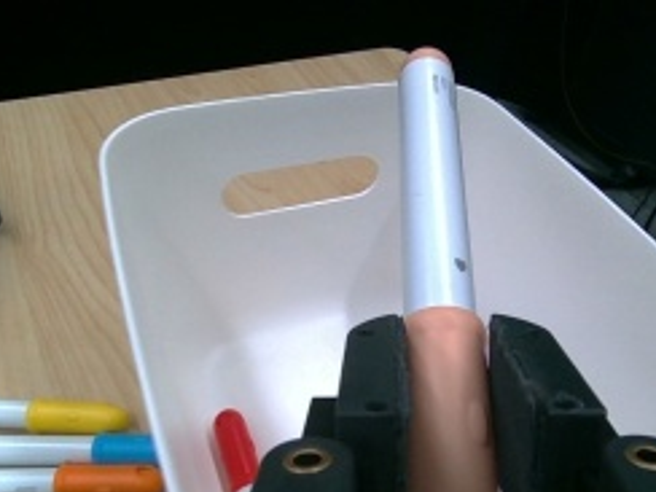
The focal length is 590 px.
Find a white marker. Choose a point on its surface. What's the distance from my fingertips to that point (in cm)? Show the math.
Where the fingertips would meet: pixel (443, 357), depth ≈ 11.2 cm
White marker: pixel (450, 482), depth ≈ 8.9 cm
Ahead = object depth − fingertip depth = 8.9 − 11.2 = -2.3 cm
Right of the fingertips ≈ -0.1 cm
Down from the fingertips ≈ 1.8 cm
Distance = √(ahead² + right² + down²) = √((-2.3)² + (-0.1)² + 1.8²) = 2.9 cm
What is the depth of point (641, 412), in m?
0.247
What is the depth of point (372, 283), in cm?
36.2
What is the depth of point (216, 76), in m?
0.569
